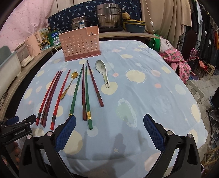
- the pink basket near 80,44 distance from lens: 31.8 centimeters
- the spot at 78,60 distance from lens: 35.1 centimeters
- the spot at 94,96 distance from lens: 21.4 centimeters
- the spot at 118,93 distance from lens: 21.5 centimeters
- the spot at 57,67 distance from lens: 33.8 centimeters
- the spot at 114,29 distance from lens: 75.0 centimeters
